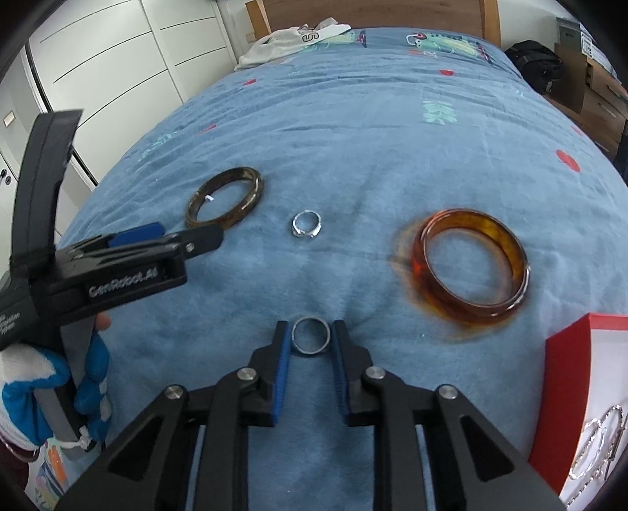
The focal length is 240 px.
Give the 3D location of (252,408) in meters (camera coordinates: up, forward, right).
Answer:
(-0.045, 0.065, -0.018)

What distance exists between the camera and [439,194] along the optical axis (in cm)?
14.6

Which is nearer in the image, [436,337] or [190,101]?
[436,337]

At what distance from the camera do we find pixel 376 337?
106 millimetres

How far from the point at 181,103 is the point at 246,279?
146.2 cm

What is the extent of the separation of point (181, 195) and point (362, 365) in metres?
0.23

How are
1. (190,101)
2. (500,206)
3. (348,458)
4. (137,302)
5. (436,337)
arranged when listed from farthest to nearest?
(190,101)
(137,302)
(500,206)
(436,337)
(348,458)

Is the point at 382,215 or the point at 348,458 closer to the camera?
the point at 348,458

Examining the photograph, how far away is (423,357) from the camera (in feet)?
0.31

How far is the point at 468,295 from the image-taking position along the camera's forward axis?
0.10m

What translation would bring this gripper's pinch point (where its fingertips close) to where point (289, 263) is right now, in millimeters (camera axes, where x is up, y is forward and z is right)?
(37, 12, -14)

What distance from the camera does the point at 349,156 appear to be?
0.19m

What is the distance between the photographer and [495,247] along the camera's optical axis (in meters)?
0.12

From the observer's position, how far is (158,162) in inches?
11.96

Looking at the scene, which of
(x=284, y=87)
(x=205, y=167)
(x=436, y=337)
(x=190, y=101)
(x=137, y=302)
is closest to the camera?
(x=436, y=337)

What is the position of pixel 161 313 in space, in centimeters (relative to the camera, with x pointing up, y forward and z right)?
(-3.5, 14.5, -10.6)

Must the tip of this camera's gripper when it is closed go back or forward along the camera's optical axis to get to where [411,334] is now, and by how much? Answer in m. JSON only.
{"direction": "back", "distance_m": 0.027}

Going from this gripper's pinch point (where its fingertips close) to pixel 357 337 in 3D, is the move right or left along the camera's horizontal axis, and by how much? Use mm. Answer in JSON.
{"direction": "right", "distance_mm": 21}

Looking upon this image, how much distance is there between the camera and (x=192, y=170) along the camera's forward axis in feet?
0.80

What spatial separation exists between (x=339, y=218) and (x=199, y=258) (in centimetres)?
10.2

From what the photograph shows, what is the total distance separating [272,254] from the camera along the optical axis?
14.8cm

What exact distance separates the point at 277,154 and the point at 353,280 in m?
0.15

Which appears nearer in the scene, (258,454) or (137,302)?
(258,454)

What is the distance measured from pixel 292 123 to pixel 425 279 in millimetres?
241

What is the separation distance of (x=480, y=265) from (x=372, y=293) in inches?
2.67

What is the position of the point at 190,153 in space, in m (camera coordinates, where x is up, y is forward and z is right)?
(0.157, 0.283, -0.170)

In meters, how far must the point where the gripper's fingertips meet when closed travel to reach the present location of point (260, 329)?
0.03
